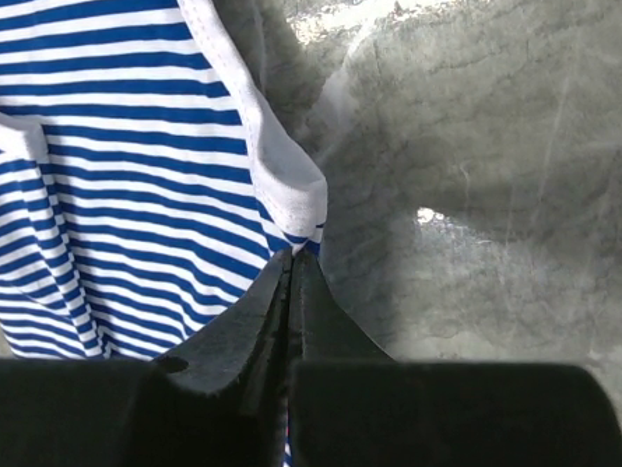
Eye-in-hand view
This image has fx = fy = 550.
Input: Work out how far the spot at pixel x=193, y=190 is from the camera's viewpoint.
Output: 0.21 m.
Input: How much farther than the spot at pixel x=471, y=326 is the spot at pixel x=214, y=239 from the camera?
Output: 0.04 m.
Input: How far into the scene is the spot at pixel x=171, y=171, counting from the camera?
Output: 0.21 m.
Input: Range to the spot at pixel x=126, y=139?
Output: 0.21 m.
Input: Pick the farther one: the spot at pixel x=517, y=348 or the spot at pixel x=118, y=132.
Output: The spot at pixel x=118, y=132.
